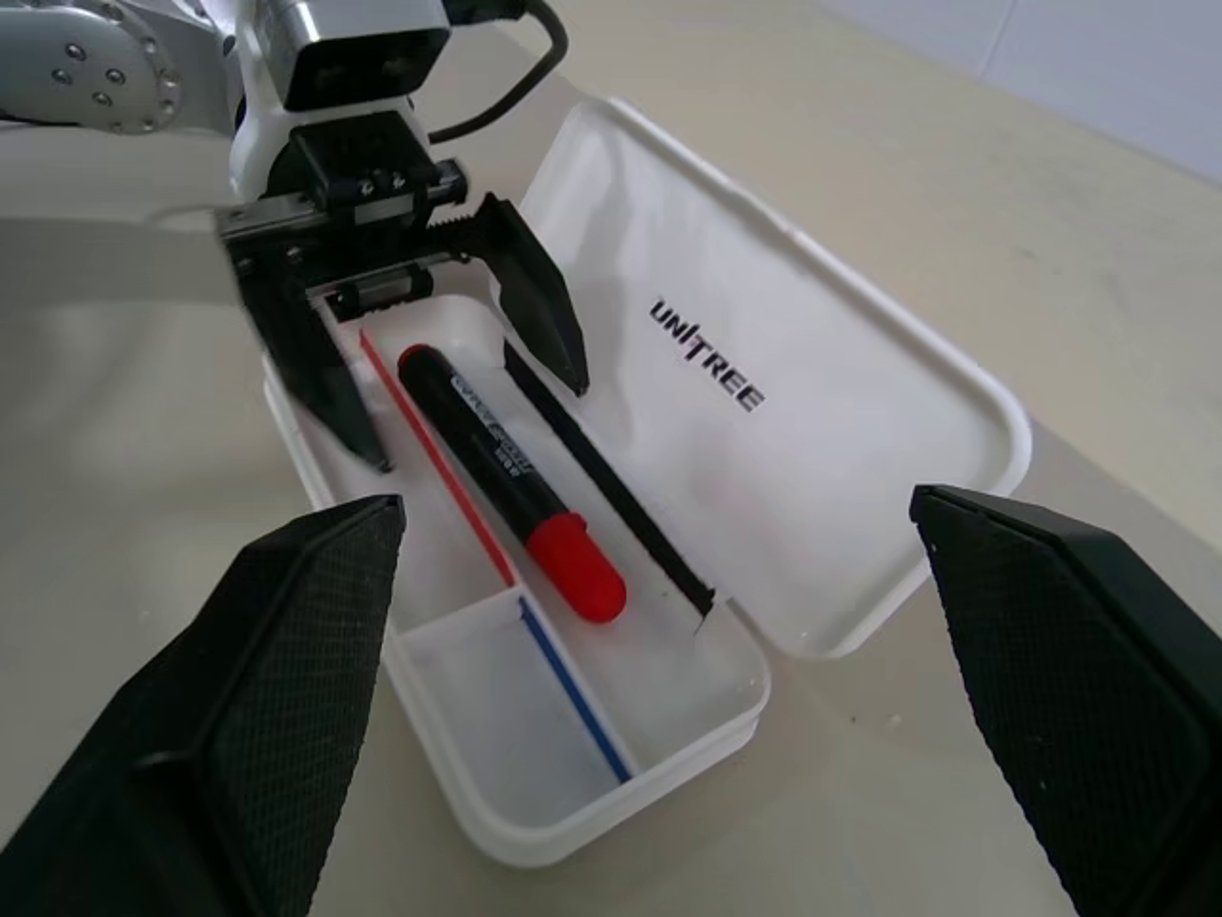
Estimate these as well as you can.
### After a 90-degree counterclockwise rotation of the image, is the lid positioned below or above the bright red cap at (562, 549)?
Above.

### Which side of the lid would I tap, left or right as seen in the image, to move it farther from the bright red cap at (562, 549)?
Left.

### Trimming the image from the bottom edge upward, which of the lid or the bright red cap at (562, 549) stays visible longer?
The lid.

